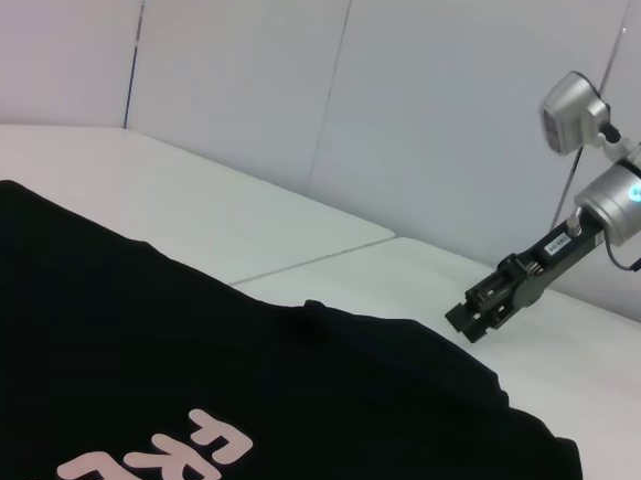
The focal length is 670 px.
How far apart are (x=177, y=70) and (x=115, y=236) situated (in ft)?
1.652

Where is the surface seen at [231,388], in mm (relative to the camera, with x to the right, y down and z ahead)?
(-56, 93, 421)

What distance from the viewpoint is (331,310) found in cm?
56.6

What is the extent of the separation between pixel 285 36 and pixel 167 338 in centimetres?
62.0

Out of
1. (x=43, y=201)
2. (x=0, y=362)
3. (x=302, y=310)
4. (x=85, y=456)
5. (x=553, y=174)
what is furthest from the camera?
(x=553, y=174)

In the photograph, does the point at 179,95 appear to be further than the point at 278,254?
Yes

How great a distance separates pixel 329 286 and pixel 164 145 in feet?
1.745

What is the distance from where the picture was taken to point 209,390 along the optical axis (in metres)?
0.414

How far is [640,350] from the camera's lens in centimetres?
69.9

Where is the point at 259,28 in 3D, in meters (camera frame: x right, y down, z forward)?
(-0.088, -0.310, 0.986)

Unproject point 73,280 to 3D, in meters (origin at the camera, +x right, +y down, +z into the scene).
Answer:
(-0.191, 0.032, 0.524)

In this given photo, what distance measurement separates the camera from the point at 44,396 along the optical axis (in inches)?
14.73

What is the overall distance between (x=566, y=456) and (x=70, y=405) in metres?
0.305

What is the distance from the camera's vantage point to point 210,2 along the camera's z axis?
1.019 m

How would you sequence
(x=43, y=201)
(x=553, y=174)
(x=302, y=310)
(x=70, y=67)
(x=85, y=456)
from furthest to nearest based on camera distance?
(x=70, y=67)
(x=553, y=174)
(x=43, y=201)
(x=302, y=310)
(x=85, y=456)

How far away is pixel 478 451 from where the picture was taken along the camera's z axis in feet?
1.355

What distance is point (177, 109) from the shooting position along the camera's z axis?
107.7 cm

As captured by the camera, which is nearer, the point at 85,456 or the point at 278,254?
the point at 85,456

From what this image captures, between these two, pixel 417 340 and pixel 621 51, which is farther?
pixel 621 51

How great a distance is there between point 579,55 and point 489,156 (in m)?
0.153

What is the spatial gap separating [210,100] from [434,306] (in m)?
0.543

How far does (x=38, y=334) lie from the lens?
0.437 metres

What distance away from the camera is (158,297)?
528 mm
